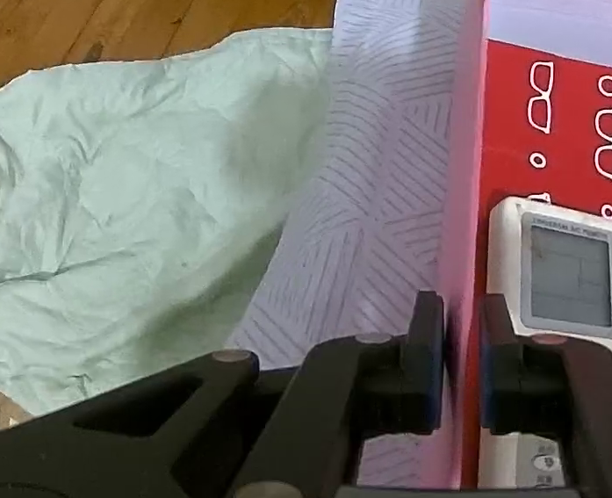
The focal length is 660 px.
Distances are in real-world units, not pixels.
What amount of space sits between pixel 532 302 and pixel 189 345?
0.453 meters

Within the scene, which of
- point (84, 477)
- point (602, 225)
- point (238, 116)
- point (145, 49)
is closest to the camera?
point (84, 477)

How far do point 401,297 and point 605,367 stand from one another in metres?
0.161

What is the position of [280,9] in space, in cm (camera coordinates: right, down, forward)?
(-4.0, -30.4, 80.8)

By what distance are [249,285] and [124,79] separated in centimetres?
27.6

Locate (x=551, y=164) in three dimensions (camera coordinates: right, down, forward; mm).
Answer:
(97, -33, 245)

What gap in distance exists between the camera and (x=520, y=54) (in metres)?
0.264

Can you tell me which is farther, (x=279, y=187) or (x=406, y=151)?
(x=279, y=187)

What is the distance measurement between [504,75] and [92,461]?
9.39 inches

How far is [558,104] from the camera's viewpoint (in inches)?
9.98

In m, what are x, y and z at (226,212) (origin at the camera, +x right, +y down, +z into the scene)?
(-0.080, -0.036, 0.656)

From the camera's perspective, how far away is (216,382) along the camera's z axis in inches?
3.38

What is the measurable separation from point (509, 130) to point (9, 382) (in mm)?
537

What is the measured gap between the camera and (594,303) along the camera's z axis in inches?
8.45

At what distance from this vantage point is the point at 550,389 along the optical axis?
0.092 m

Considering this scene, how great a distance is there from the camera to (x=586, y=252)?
8.67 inches

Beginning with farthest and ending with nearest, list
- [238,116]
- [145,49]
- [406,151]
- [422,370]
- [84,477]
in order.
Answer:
[145,49] > [238,116] > [406,151] > [422,370] > [84,477]

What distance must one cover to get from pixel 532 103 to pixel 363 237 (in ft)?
0.292

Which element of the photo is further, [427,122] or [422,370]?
[427,122]

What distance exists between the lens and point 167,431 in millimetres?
76

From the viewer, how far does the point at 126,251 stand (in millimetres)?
637

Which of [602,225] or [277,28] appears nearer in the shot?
[602,225]

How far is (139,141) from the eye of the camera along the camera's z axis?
2.242 feet
